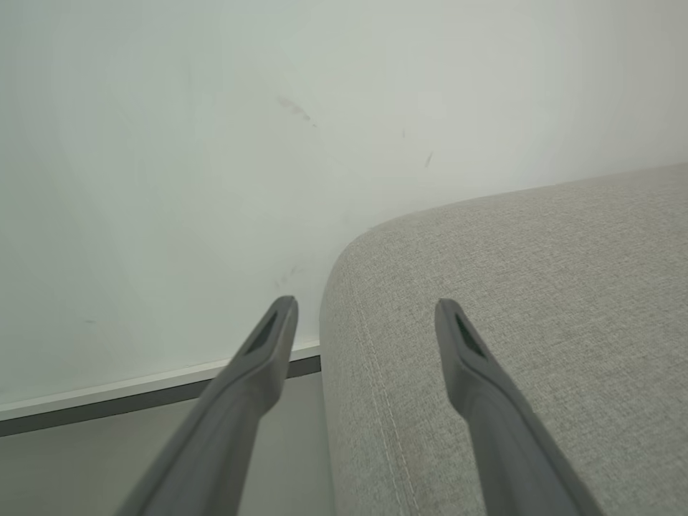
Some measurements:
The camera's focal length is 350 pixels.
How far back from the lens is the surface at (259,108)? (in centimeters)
42.3

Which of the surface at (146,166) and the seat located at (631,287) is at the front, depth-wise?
seat located at (631,287)

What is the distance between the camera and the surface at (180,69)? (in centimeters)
39.5

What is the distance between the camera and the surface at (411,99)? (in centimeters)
43.8

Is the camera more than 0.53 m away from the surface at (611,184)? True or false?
False.

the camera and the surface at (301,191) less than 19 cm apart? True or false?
False.

